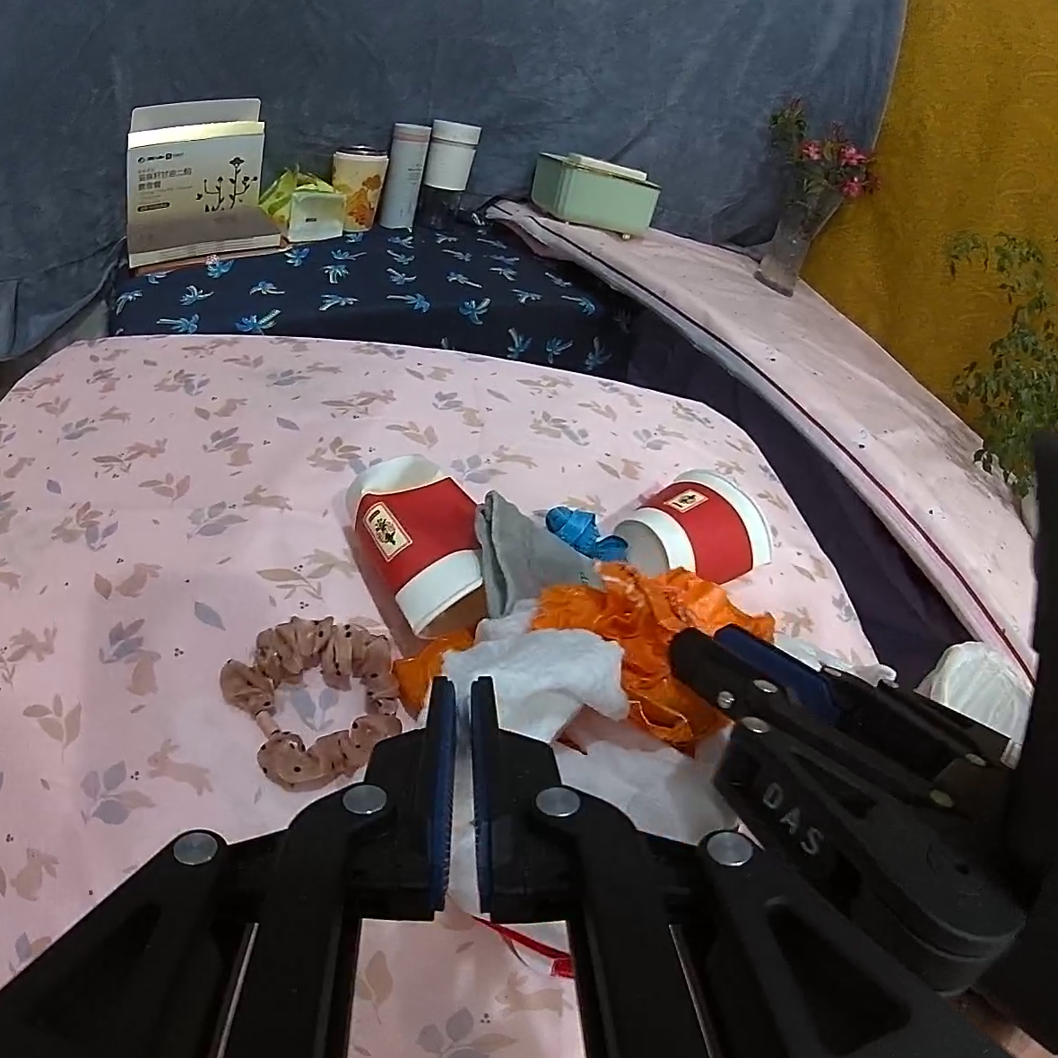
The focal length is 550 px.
In the robot's view, is the red-and-white paper cup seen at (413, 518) narrower than 3 cm? Answer in JSON.
Answer:
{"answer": false}
where is the beige scrunchie seen at (349, 652) relative to the red-and-white paper cup seen at (413, 518) in camera left/right, up/down, forward/back terms? Report lengths in centimeters. Use signs: + is right and down and forward. Answer in JSON.
Answer:
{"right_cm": -2.4, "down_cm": 5.6, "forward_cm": -2.8}
